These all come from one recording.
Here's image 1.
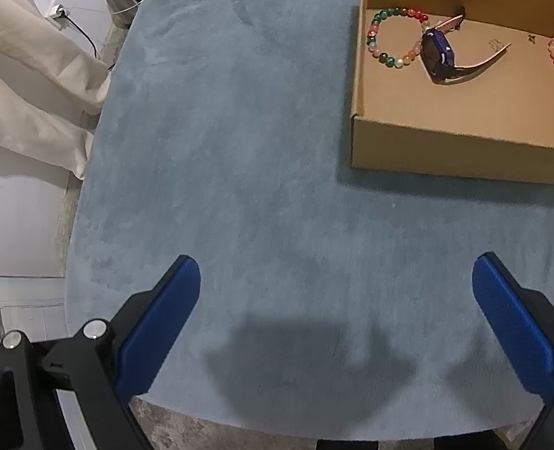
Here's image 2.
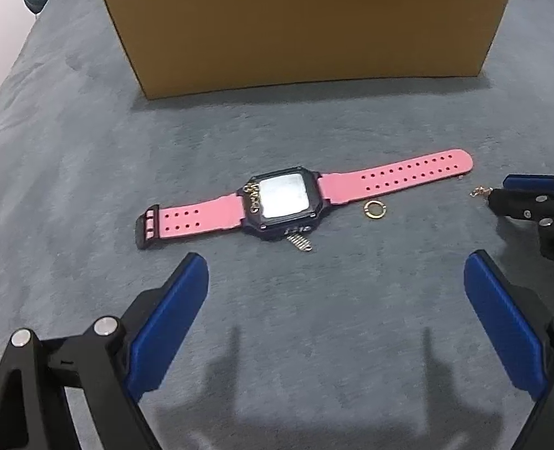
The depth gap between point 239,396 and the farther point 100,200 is 6.6 cm.
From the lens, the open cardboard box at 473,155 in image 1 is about 23.5 cm away.
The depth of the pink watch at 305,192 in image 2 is 20.6 cm.
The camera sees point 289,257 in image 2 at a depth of 20.0 cm.
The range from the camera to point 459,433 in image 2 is 14.1 cm.
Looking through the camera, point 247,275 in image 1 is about 33.2 cm away.
